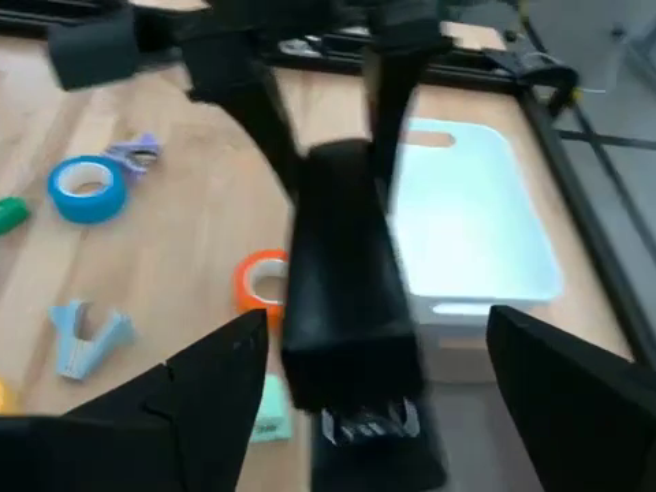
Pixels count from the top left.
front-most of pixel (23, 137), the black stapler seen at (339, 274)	The black stapler seen at (339, 274)
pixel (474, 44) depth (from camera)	66cm
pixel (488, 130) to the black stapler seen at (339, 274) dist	37cm
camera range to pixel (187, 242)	40cm
